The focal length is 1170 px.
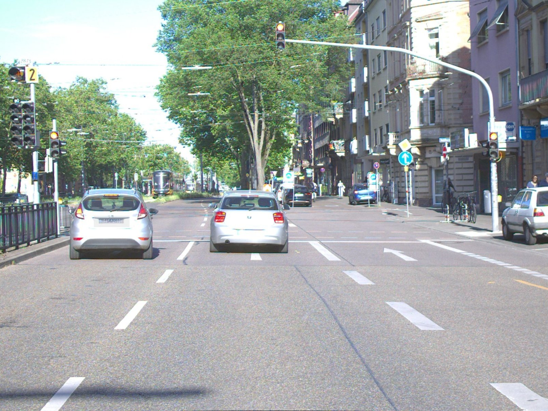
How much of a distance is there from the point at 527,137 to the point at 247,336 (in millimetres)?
36625

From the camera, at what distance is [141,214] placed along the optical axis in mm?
23504

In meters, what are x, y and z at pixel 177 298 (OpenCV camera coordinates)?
(-1.29, 1.23, 15.67)

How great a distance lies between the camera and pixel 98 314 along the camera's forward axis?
44.6 ft

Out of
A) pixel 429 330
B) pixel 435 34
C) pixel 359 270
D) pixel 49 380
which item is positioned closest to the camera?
pixel 49 380

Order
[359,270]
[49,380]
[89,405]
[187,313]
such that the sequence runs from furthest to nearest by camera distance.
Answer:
[359,270]
[187,313]
[49,380]
[89,405]

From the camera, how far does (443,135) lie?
69856 millimetres

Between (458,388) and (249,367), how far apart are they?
1812 mm

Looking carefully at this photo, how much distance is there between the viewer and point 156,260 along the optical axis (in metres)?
23.5

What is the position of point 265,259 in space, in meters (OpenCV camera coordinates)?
(-0.18, 1.10, 23.96)

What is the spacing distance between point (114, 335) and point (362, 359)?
276cm

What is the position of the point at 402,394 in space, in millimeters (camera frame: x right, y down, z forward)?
(957, 1397, 8731)

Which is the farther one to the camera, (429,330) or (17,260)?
(17,260)

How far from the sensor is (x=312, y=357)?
10501 millimetres

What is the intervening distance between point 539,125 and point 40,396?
37574 millimetres

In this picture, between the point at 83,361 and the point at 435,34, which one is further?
the point at 435,34

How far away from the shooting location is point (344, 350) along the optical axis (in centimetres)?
1091

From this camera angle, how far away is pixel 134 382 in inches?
362

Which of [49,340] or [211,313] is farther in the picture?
[211,313]

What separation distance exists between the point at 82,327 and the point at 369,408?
502 centimetres

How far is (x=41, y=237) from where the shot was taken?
27207 mm

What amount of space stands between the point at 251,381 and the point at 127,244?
1456 cm

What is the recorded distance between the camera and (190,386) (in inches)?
357
